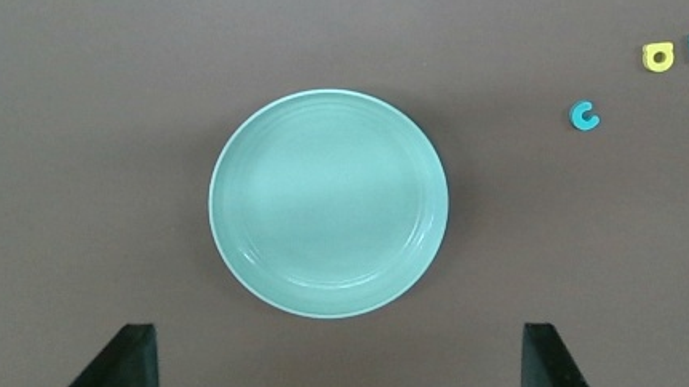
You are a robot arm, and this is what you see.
Left of the end effector or right of it, where's the green plate at (328,192)?
left
Determine if the end effector, advanced 220 millimeters along its pointing direction, would still be short of the green plate at (328,192).
yes
